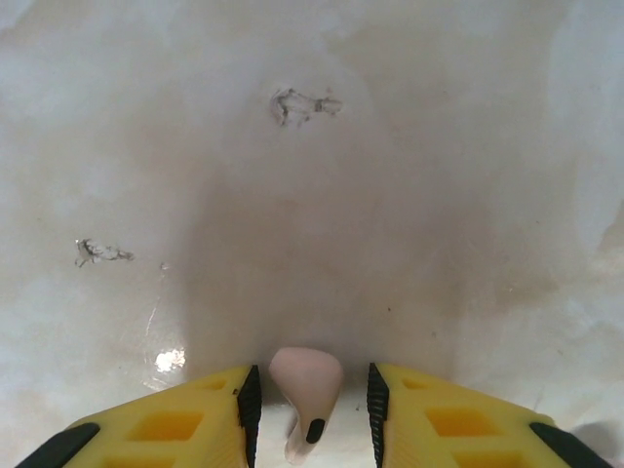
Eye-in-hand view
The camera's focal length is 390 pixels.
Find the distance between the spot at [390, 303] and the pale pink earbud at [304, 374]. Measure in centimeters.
2.5cm
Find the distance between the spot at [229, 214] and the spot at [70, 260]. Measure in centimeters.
3.8cm
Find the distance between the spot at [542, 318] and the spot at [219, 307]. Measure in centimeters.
7.4cm
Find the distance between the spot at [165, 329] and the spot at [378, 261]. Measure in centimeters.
5.2cm
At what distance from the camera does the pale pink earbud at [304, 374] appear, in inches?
3.4in
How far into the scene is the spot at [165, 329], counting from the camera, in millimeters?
89mm
